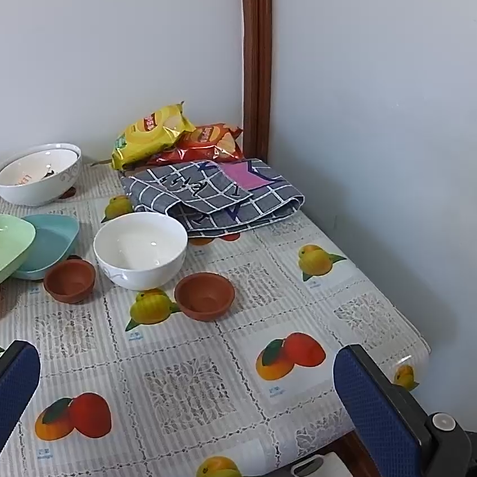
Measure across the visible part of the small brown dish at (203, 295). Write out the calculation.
Real span ≈ 7.2 cm
Opposite edges: (174, 296), (234, 296)
Apparent span = 234 − 174 = 60 px
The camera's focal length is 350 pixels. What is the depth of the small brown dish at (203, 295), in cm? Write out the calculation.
Distance = focal length × real span / apparent span = 350 × 7.2 / 60 = 42.0 cm
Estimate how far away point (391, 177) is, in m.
0.503
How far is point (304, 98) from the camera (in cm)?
66.7
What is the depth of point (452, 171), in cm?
38.1
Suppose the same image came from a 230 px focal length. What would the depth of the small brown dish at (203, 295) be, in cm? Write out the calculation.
Distance = focal length × real span / apparent span = 230 × 7.2 / 60 = 27.6 cm
